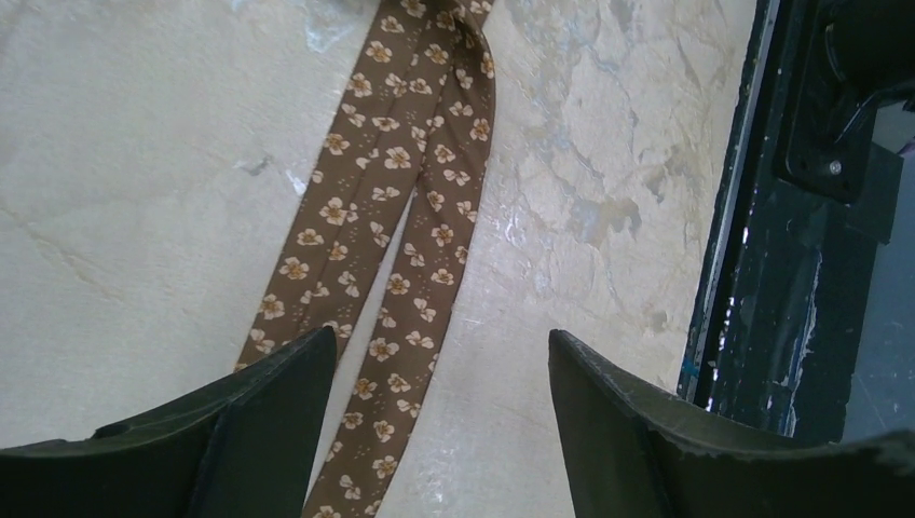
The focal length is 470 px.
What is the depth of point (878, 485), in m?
0.036
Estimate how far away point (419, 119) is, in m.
0.230
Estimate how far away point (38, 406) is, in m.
0.184
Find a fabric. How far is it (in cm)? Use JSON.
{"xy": [408, 140], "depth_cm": 22.8}
